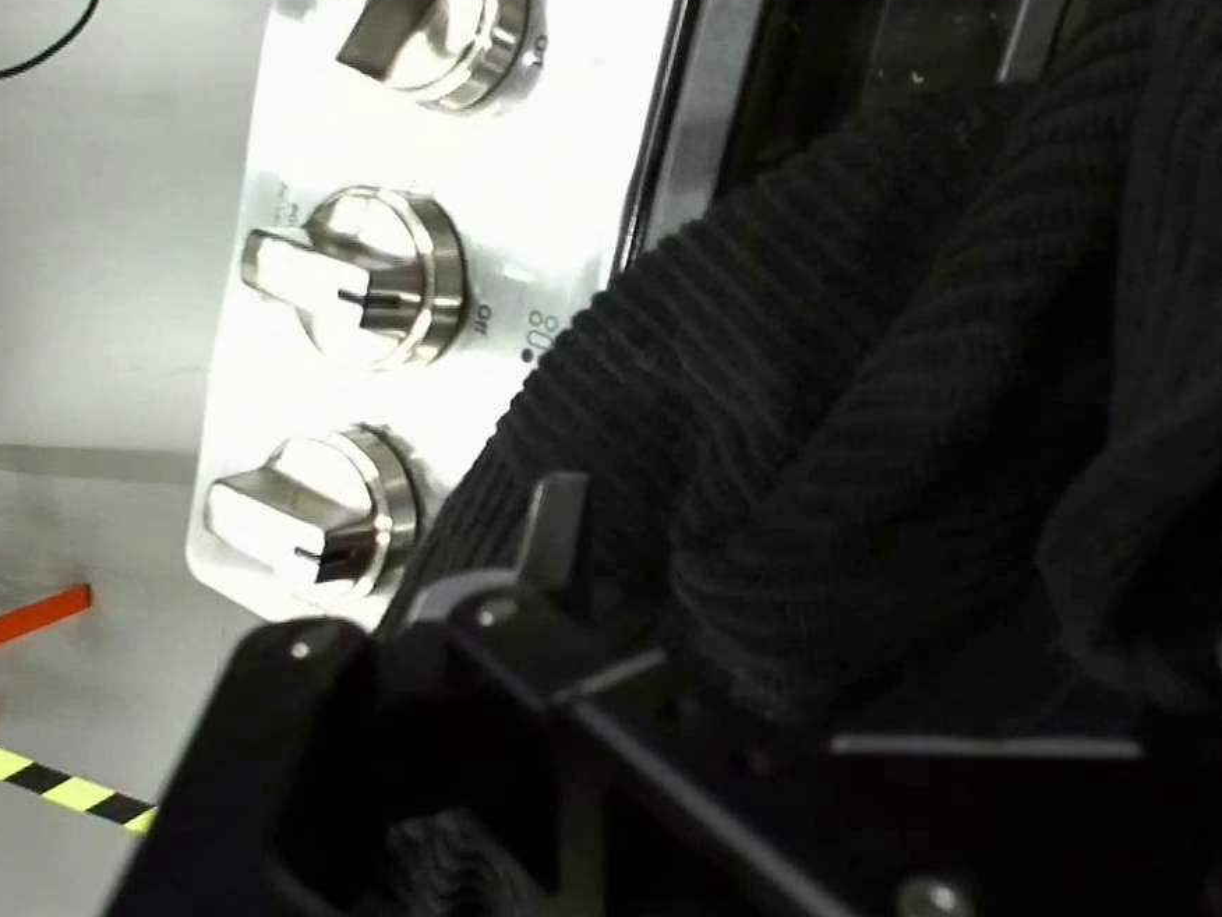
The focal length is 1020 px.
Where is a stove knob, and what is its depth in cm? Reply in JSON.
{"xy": [314, 514], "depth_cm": 26.7}
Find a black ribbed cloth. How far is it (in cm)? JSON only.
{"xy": [1034, 388], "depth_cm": 15.8}
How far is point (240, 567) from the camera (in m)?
0.327
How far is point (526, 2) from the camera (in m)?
0.259
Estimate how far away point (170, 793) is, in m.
0.086
